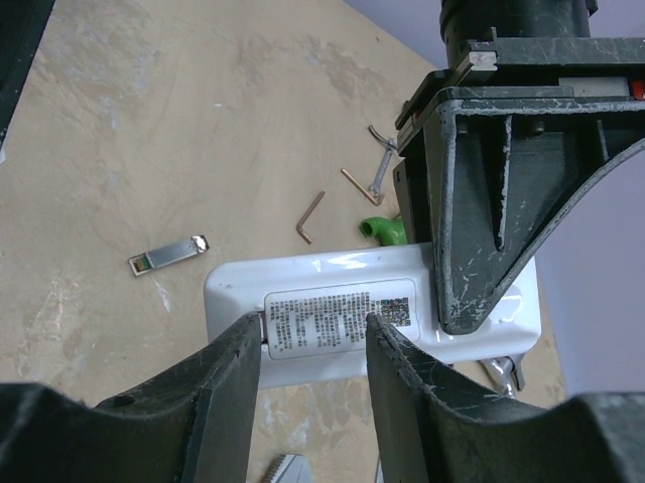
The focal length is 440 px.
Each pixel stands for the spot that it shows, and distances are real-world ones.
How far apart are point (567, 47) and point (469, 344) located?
0.112m

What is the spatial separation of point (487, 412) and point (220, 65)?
1.416 ft

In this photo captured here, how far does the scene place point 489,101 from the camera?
150 mm

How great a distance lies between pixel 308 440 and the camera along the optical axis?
1.120ft

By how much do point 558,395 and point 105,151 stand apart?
0.631m

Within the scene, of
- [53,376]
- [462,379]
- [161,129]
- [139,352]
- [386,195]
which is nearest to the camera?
[462,379]

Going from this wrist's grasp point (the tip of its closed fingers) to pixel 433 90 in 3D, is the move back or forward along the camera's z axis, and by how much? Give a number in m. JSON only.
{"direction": "forward", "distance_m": 0.022}

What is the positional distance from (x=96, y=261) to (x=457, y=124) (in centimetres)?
24.9

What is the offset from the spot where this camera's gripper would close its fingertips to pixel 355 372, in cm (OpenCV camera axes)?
(1.5, 2.1, 1.6)

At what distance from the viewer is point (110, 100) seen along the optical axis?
34.1 cm

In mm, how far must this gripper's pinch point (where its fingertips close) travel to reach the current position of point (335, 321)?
12

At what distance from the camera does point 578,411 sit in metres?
0.033

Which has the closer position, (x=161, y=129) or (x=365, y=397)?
(x=161, y=129)

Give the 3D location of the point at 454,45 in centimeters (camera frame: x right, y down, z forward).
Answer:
(5.7, -8.4, 18.9)

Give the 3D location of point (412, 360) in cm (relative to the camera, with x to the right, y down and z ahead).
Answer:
(2.0, 2.7, 9.7)

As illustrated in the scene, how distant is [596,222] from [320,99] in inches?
18.95

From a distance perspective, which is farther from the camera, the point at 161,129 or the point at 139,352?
the point at 161,129

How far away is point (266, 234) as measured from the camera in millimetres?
389

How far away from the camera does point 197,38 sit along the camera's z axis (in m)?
0.422

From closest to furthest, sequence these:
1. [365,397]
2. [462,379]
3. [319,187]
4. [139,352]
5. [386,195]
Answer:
[462,379] < [139,352] < [365,397] < [319,187] < [386,195]

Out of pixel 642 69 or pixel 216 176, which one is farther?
pixel 216 176

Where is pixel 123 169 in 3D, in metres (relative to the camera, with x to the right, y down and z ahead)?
(-0.150, -0.054, 0.327)

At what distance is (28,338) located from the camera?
0.253m

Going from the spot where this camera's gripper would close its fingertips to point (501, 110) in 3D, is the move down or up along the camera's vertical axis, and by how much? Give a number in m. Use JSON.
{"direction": "up", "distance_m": 0.073}

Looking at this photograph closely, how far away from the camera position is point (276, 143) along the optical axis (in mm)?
438

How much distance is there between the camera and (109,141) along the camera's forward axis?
0.329 meters

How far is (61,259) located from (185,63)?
8.59 inches
